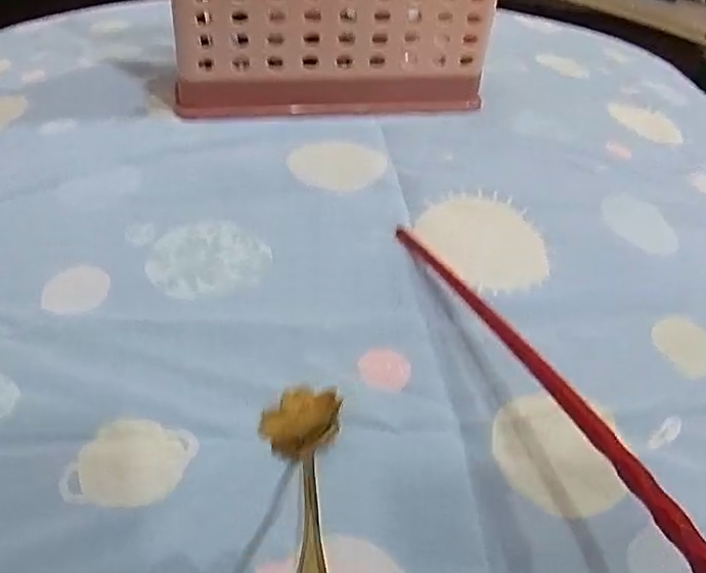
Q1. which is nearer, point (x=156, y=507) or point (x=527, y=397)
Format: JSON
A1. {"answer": "point (x=156, y=507)"}

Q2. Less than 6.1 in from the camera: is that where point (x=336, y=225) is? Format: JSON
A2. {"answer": false}

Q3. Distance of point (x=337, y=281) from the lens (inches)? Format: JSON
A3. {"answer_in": 10.0}

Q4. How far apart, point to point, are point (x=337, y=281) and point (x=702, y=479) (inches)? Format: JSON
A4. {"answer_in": 6.4}

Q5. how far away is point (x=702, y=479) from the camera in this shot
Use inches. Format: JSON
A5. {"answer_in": 8.0}

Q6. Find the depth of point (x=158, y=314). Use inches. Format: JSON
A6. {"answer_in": 9.1}

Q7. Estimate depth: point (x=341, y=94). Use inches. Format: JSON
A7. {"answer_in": 14.0}

